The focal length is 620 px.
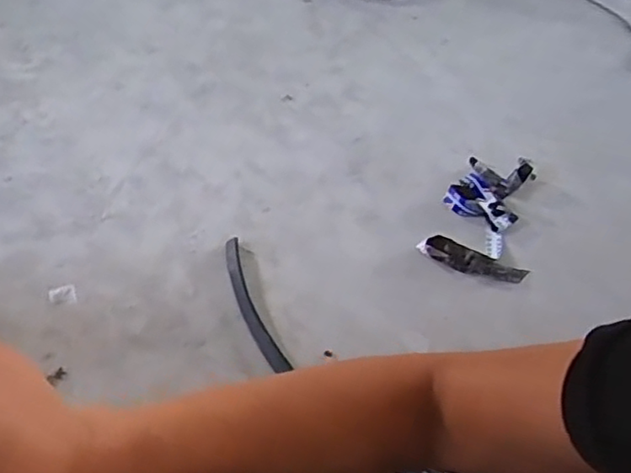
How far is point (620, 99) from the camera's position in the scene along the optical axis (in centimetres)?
159.4

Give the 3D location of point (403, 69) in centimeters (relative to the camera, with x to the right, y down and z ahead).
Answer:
(24.4, -46.1, 171.5)

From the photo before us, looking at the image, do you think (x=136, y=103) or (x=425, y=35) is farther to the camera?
(x=425, y=35)

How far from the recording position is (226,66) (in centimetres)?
170.9

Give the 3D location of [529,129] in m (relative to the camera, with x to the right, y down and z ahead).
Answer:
(0.509, -0.255, 1.481)

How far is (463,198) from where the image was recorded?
4.300 feet

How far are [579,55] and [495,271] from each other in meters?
0.86

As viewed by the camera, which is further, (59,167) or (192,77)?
(192,77)

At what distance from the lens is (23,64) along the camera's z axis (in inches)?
66.75

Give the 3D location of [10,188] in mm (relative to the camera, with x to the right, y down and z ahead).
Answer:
(-656, -102, 1340)

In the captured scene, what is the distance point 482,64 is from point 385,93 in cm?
29.5

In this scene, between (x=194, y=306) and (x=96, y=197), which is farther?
(x=96, y=197)

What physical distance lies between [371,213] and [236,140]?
409mm

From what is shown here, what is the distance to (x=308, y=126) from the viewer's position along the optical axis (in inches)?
60.55

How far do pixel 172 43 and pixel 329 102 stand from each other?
522 mm

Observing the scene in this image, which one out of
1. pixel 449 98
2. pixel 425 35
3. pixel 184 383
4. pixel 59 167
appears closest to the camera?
pixel 184 383

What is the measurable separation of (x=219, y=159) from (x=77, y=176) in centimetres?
32.0

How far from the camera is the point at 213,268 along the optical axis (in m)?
1.19

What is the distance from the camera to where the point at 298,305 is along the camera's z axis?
1.12m

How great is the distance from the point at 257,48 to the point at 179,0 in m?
0.37

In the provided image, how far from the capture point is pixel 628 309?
1112 millimetres

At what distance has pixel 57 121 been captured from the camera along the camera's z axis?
1496 mm

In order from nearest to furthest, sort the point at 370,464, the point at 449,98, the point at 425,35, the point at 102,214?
1. the point at 370,464
2. the point at 102,214
3. the point at 449,98
4. the point at 425,35
